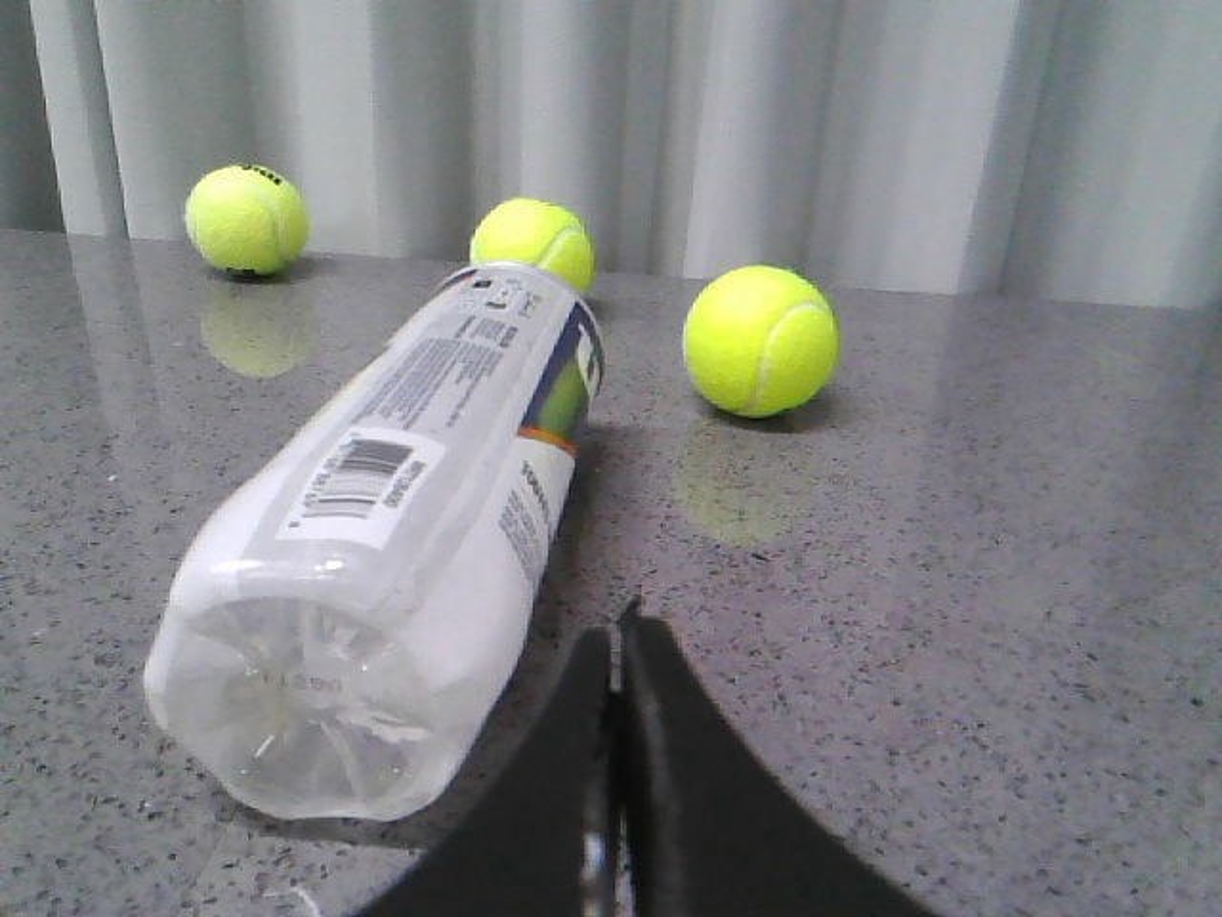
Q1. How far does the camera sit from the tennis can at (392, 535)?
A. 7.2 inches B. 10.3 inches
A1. A. 7.2 inches

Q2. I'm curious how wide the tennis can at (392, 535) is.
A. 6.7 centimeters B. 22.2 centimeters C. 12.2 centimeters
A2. A. 6.7 centimeters

